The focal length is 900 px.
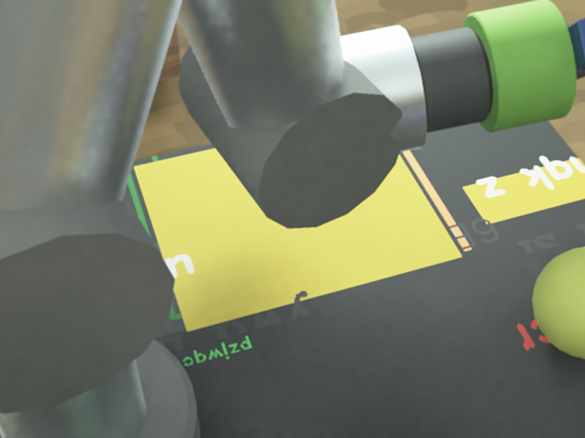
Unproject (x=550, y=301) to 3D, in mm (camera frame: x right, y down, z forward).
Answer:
(142, 45, 492)

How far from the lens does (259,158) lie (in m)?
0.451

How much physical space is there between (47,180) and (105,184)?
0.022 meters

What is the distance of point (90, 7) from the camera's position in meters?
0.265

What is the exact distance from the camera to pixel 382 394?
50.2 cm

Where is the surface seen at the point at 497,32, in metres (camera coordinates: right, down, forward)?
(0.110, -0.100, 0.480)

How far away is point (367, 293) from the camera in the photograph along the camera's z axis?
0.551 meters

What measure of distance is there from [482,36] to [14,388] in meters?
0.304

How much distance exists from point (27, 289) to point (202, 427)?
20.7 centimetres

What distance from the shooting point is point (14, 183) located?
29.9 cm

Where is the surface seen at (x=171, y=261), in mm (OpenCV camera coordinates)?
(-76, 27, 568)

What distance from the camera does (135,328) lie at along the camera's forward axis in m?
0.349

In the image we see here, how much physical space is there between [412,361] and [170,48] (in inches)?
44.93

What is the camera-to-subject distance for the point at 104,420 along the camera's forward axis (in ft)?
1.334

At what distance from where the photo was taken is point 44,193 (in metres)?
0.303

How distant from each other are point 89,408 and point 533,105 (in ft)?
0.917

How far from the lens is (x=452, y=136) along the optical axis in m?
0.649

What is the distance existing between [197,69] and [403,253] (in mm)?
179
